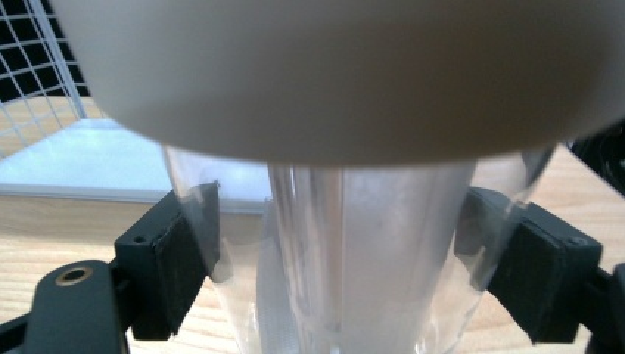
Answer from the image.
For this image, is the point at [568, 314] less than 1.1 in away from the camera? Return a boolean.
False

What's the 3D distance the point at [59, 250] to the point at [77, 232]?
Around 0.7 in.

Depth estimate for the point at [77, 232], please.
Maybe 9.9 in.

